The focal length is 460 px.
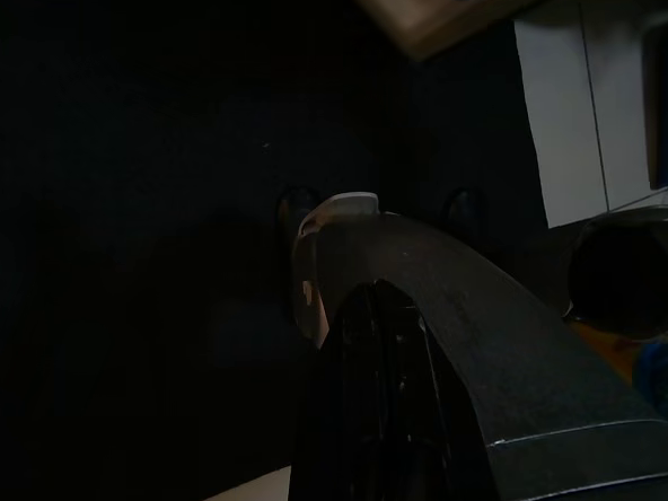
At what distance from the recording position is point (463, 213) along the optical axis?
675 millimetres

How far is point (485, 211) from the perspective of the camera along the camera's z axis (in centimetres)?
69.9

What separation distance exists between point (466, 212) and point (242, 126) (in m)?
0.341

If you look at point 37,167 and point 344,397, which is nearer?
point 344,397

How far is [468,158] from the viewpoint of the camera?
676 mm

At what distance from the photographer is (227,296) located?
1.944 ft

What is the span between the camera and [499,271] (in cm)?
16.8

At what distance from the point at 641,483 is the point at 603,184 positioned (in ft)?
2.496

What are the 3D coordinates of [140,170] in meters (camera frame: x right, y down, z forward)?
(-0.227, -0.094, 0.547)

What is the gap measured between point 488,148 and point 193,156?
0.421 meters

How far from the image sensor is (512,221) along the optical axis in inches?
28.19

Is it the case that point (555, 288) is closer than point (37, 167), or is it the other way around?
point (555, 288)

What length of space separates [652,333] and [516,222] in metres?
0.418

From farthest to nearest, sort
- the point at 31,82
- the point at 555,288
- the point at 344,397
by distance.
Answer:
the point at 31,82 → the point at 555,288 → the point at 344,397

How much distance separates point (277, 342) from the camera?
2.025ft

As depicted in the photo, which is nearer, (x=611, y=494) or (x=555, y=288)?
(x=611, y=494)

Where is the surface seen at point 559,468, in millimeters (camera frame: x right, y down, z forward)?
(45, 43, 89)

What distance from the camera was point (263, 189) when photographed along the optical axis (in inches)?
23.22

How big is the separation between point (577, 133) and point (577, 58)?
114mm

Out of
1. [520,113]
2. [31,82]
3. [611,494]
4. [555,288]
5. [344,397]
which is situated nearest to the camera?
[344,397]

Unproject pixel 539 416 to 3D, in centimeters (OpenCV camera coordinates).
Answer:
(4.6, 3.7, 10.1)

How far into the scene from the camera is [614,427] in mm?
101

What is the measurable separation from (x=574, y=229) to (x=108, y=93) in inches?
20.04
